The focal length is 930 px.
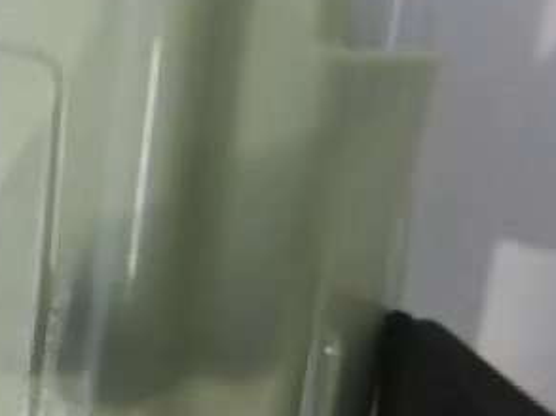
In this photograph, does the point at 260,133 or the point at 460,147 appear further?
the point at 460,147

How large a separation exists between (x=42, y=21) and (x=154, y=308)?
0.124 ft

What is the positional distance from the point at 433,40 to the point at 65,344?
3.01 inches

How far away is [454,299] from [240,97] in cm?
7.1

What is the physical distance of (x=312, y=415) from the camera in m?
0.109

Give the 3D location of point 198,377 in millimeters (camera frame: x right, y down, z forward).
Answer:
(-9, 20, 108)

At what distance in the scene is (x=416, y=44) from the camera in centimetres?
15.4

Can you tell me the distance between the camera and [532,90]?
14.5 centimetres

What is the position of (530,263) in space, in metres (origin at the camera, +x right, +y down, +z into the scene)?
(0.038, 0.008, 0.150)

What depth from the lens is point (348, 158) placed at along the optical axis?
101mm

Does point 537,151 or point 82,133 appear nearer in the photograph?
point 82,133

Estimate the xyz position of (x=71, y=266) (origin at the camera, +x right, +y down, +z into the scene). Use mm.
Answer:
(-26, 7, 115)

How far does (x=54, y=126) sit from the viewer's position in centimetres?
11.3

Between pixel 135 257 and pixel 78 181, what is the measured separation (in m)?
0.012

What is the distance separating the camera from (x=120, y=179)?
0.353ft

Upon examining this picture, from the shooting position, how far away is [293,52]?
0.097m

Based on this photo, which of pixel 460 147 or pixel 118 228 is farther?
pixel 460 147

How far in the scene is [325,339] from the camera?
0.107 meters

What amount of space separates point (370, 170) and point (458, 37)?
53mm

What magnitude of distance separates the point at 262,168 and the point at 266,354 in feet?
0.070

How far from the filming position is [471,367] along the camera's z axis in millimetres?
105
